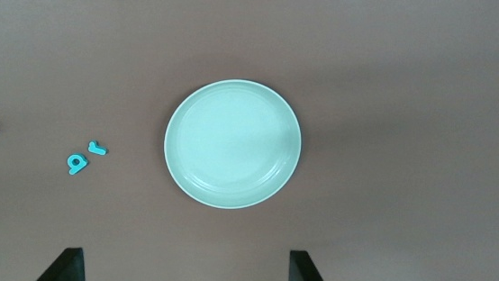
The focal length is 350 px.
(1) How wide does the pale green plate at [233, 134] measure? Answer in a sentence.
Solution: To fit around the pale green plate at [233, 134], the fingers should spread 19.7 centimetres.
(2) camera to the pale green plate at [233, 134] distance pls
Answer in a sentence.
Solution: From the viewpoint of this photo, the pale green plate at [233, 134] is 52.1 centimetres away.
